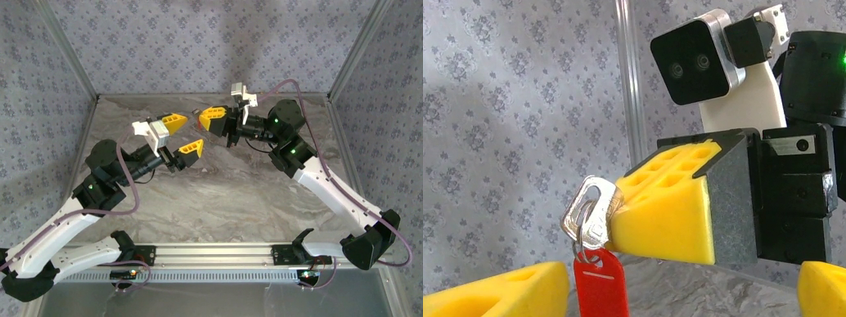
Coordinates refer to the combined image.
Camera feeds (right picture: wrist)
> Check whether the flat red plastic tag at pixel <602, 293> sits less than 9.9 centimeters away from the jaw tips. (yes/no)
Yes.
